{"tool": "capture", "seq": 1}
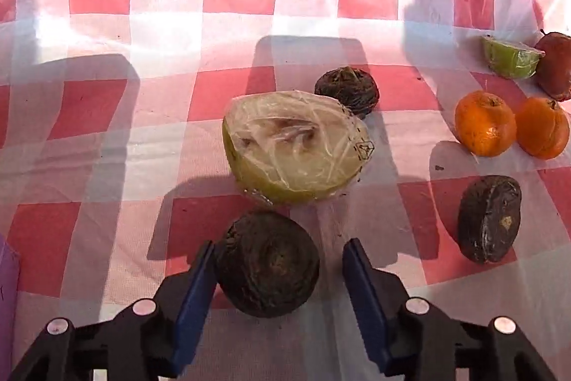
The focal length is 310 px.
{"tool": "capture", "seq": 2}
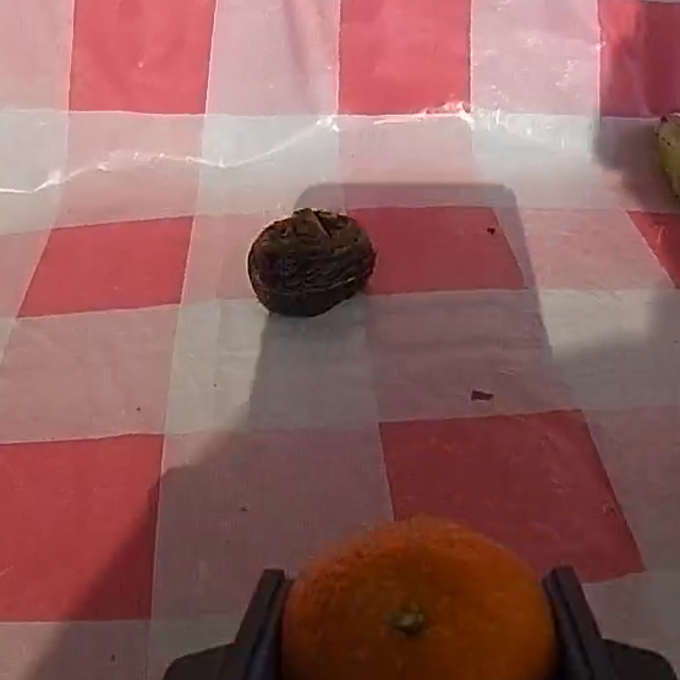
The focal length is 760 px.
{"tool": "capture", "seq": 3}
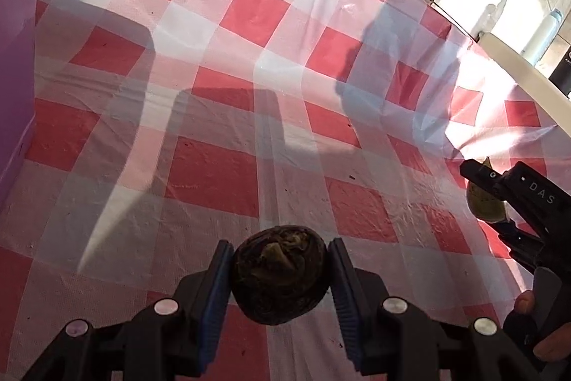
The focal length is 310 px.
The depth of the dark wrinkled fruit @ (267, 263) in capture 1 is 10 centimeters.
